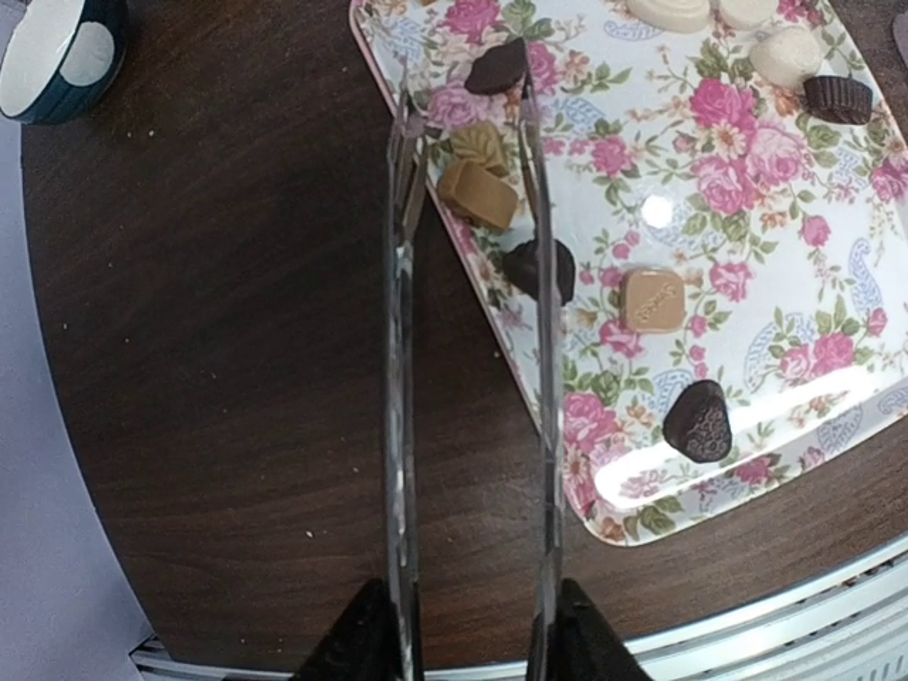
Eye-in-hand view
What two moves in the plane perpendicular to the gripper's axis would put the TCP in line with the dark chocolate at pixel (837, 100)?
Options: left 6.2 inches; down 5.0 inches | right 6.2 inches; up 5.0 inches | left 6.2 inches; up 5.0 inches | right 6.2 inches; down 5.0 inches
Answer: right 6.2 inches; up 5.0 inches
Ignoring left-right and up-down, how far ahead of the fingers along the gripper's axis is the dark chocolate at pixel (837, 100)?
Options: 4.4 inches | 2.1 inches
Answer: 4.4 inches
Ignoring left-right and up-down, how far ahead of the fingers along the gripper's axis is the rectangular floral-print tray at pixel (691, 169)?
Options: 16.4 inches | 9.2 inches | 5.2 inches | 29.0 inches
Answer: 5.2 inches
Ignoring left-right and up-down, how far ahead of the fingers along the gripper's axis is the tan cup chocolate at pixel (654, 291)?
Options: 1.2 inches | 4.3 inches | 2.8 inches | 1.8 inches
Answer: 4.3 inches
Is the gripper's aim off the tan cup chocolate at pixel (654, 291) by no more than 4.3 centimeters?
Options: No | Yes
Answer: No
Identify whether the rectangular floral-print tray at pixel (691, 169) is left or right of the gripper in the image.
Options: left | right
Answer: right
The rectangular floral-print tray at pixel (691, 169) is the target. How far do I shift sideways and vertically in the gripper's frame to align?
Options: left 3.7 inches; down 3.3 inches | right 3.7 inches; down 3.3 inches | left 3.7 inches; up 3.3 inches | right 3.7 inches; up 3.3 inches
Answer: right 3.7 inches; up 3.3 inches
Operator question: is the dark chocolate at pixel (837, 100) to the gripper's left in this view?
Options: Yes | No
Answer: No
